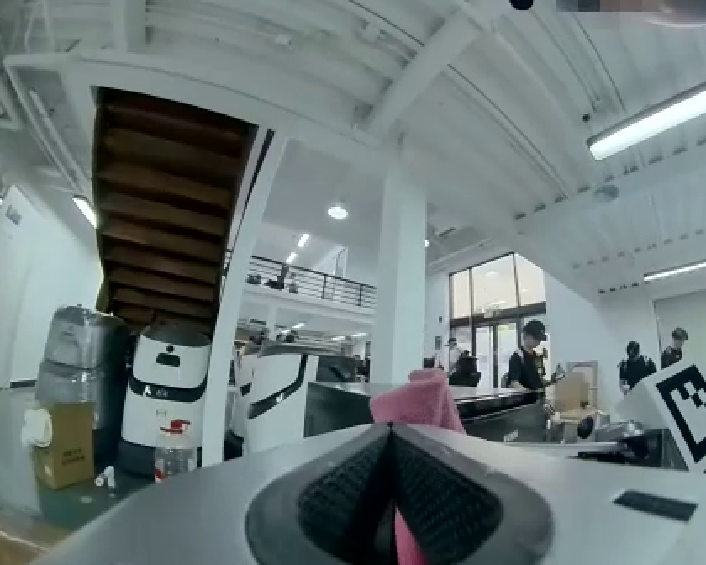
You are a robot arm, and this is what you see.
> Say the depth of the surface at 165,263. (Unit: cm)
234.4 centimeters.
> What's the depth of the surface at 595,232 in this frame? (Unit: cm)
236.8 centimeters.
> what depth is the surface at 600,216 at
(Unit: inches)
82.0 inches.
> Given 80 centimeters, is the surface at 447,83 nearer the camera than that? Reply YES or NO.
NO.
